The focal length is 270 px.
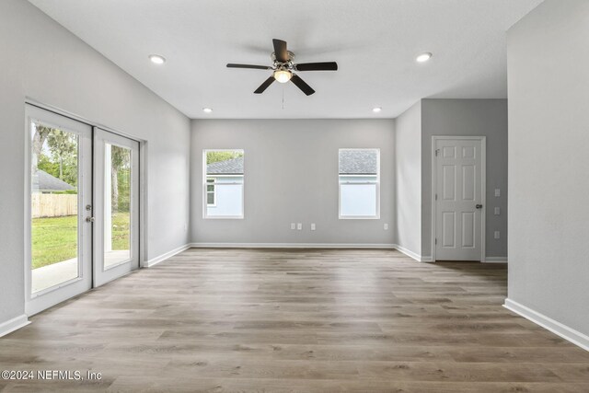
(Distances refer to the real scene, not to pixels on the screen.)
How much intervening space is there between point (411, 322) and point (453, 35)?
119 inches

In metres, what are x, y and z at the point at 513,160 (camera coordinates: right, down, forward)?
(2.26, -0.37, 2.74)

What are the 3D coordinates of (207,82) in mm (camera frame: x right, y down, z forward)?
(-1325, -1738, 4043)

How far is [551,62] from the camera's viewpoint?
231 cm

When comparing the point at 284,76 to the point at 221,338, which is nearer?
the point at 221,338

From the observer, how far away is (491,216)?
15.7ft

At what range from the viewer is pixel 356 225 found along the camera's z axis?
6.00 meters

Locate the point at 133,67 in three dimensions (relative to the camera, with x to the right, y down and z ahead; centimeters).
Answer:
(-218, -175, 361)

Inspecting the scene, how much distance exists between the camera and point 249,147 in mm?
6062

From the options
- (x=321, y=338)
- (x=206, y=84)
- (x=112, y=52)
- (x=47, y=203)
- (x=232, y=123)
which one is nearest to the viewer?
(x=321, y=338)

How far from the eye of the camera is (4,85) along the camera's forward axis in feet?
7.13

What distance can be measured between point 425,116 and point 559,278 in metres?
3.35

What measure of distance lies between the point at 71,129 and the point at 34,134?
1.53 ft

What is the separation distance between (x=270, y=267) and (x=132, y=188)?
253 cm

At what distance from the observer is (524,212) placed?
2604 mm

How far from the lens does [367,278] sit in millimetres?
3764

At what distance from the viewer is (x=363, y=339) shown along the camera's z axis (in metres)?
2.15

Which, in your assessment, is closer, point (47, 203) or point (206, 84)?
point (47, 203)

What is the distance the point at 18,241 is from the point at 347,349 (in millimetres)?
2920

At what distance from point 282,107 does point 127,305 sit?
4.06 meters

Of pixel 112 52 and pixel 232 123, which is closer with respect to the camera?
pixel 112 52

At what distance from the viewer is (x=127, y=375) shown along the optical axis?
5.59 ft

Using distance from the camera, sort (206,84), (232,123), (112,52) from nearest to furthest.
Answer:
(112,52) < (206,84) < (232,123)
